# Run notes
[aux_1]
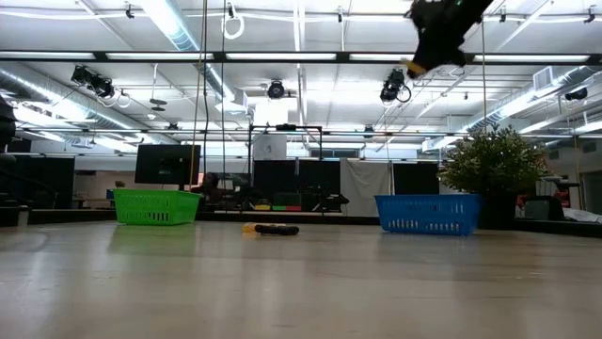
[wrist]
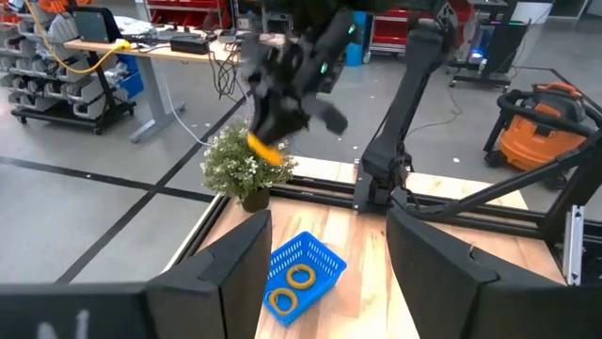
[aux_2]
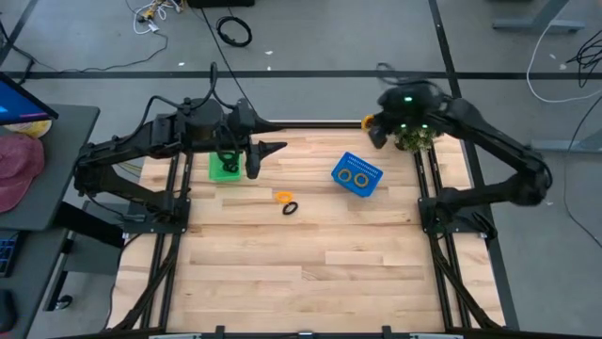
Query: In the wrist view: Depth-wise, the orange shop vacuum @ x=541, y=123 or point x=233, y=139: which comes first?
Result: point x=233, y=139
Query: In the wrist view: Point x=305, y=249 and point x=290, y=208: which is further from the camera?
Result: point x=290, y=208
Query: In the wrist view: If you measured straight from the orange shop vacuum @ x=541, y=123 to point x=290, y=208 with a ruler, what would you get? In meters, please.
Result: 2.1
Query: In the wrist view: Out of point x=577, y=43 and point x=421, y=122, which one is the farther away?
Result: point x=577, y=43
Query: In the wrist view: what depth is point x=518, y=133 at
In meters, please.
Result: 2.2
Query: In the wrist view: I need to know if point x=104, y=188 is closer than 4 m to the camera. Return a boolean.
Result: True
